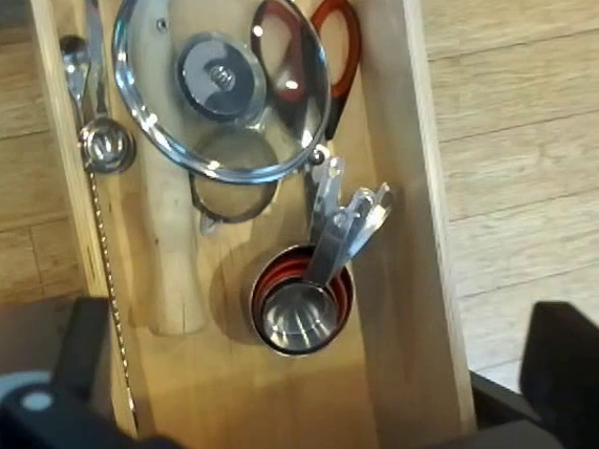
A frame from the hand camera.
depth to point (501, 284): 131.7 centimetres
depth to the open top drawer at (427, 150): 58.2 centimetres
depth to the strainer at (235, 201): 60.4 centimetres
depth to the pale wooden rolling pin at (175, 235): 56.7 centimetres
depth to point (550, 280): 134.1 centimetres
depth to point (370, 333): 67.2 centimetres
